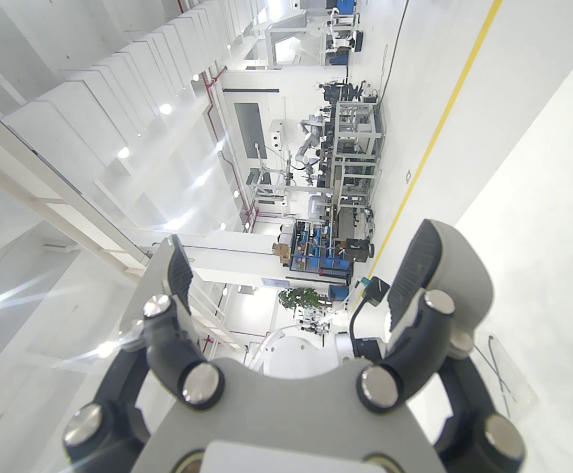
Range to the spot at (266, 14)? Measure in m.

Around 7.5 m.

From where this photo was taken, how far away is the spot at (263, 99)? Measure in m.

Around 7.6 m.

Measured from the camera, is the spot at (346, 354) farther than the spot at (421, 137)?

No.

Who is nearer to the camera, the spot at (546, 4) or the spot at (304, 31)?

The spot at (546, 4).

